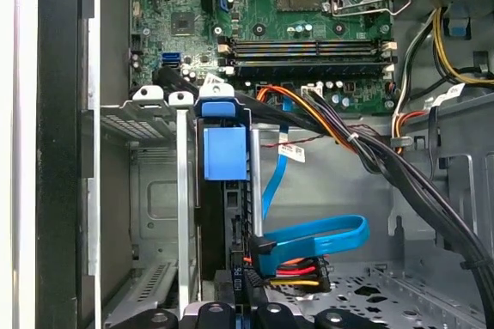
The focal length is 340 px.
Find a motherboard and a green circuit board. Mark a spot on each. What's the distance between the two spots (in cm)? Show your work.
Motherboard: pixel (245, 15), depth ≈ 31.8 cm
Green circuit board: pixel (170, 22), depth ≈ 31.7 cm
Difference in the image plane ≈ 7.0 cm
Depth difference = 31.8 − 31.7 = 0.1 cm
Straight-line distance = √(difference in the image plane² + depth difference²) = √(7.0² + 0.1²) = 7.0 cm
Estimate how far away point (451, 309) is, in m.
0.219
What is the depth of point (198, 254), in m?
0.171
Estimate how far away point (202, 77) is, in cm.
31.3
